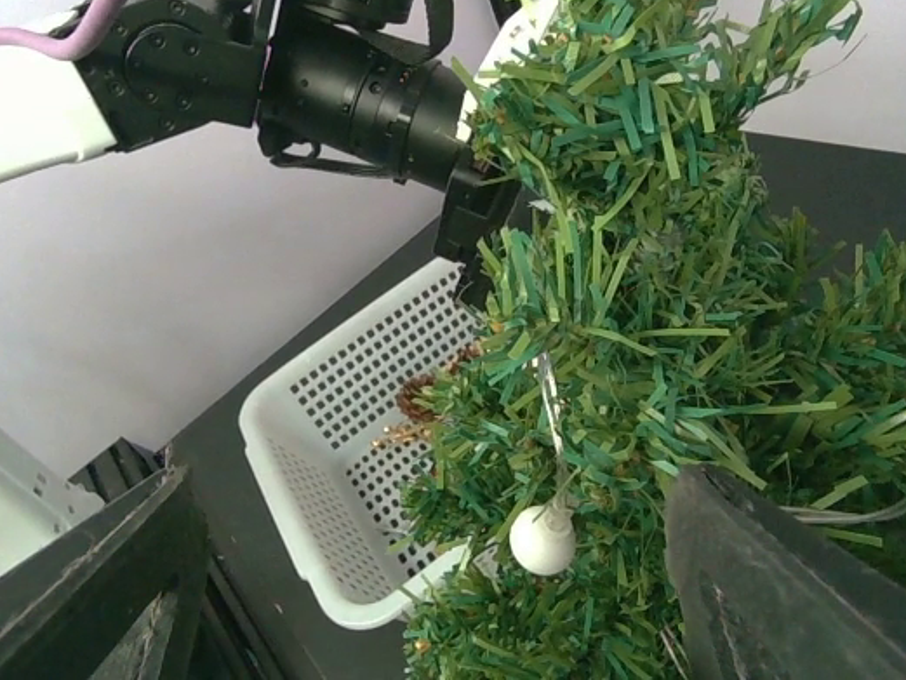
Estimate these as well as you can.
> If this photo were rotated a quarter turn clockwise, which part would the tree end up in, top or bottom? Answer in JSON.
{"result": "bottom"}
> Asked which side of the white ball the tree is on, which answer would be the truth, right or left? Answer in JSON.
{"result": "right"}
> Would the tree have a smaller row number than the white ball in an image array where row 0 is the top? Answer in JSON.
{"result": "yes"}
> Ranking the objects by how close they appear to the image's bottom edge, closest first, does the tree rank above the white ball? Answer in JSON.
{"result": "no"}
